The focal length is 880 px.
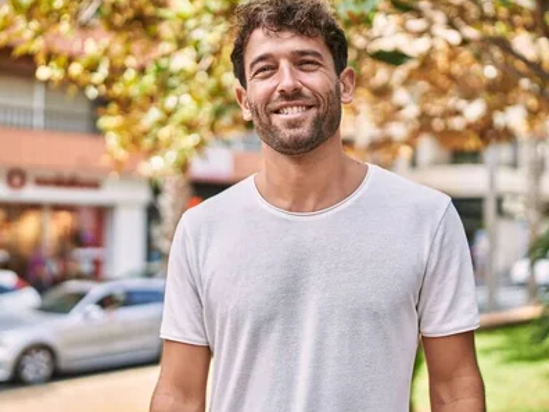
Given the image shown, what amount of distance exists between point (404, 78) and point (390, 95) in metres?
0.36

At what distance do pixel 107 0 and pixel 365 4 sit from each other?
120 inches

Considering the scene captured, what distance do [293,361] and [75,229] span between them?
918 inches

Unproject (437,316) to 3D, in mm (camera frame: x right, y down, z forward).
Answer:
(361, 246, 1944)

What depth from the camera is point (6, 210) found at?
74.7 ft

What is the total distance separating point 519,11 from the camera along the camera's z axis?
870 centimetres

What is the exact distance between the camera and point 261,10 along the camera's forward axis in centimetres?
206

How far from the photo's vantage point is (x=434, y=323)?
1.95m

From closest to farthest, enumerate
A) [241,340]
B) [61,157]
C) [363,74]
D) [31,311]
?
1. [241,340]
2. [363,74]
3. [31,311]
4. [61,157]

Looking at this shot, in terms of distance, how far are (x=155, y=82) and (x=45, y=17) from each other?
1032 millimetres

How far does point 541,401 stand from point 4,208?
57.8ft

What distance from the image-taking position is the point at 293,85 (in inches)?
78.3

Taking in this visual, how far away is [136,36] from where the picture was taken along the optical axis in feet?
27.0

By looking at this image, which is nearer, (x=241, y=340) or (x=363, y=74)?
(x=241, y=340)

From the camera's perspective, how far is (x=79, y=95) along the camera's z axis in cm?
2503

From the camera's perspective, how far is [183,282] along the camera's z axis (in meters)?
2.06

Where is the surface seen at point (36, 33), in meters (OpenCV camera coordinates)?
(-1.85, -1.34, 6.90)

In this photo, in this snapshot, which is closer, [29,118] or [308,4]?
[308,4]

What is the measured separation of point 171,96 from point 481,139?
5.55m

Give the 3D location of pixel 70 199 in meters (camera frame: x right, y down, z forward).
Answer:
(-5.59, -0.19, 24.14)

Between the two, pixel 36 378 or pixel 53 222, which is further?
pixel 53 222

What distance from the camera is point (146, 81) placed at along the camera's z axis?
7374mm

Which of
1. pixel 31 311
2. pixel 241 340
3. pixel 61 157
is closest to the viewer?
pixel 241 340
